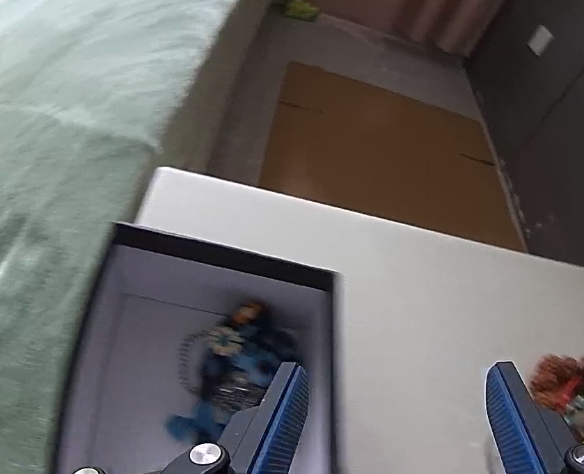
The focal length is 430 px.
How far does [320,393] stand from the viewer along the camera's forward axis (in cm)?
16.1

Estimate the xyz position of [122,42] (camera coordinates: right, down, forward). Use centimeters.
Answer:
(-16.8, -17.9, 35.4)

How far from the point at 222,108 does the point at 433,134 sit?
70.5 cm

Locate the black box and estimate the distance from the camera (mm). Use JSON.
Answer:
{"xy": [225, 256], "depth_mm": 180}

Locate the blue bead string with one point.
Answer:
(239, 355)

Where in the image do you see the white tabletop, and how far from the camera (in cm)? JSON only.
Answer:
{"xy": [427, 305], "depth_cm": 25.6}

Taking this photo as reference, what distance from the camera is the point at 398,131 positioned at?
1134mm

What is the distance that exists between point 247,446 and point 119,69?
1.110 feet

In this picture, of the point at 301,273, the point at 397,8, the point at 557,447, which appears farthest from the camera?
the point at 397,8

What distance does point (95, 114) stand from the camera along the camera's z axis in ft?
0.940

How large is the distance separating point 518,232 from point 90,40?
3.420 ft

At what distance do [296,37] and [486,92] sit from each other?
0.686 m

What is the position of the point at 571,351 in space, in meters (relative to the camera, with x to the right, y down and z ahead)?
(0.201, 0.084, 0.258)

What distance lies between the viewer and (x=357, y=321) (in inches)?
9.34

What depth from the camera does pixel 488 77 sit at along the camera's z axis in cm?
133.0

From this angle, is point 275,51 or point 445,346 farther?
point 275,51

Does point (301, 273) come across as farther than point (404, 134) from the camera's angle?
No

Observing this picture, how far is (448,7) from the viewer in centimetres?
132.9

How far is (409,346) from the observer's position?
234mm

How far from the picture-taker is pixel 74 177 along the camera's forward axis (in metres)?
0.249
